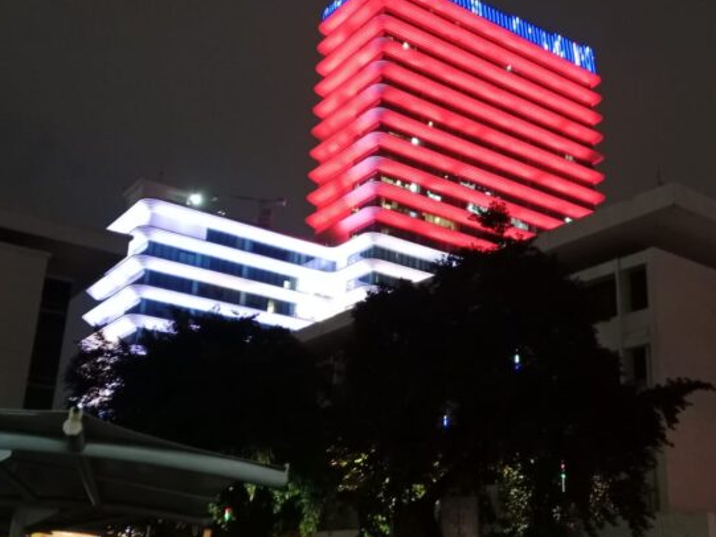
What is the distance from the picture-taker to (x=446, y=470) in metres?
24.8

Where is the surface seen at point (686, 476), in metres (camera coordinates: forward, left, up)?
(41.04, -15.99, -10.16)

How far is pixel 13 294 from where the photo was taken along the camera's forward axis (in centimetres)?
5268

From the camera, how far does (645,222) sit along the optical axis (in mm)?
48454

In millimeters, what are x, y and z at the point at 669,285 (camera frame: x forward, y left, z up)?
(44071, -16152, -856)

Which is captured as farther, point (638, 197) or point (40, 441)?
point (638, 197)

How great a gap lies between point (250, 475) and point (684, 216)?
4560 cm

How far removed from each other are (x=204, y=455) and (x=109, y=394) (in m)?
28.0

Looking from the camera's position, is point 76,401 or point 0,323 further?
point 0,323

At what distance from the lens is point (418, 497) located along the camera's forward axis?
25819mm

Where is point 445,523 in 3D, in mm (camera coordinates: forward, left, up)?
(21615, -2214, -6446)

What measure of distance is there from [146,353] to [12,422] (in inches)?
1049

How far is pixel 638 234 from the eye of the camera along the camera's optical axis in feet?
164

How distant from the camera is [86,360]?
33.3 m

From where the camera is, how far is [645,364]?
4439 cm

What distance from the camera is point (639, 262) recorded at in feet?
149

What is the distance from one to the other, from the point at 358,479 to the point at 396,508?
2451mm

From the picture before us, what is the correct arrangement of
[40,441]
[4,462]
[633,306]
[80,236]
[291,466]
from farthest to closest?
[80,236], [633,306], [291,466], [4,462], [40,441]

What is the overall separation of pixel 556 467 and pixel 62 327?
44.4m

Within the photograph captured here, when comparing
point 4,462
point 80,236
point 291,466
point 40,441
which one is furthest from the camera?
point 80,236

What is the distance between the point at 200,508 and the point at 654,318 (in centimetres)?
3677

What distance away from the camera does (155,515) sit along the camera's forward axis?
10.5 metres
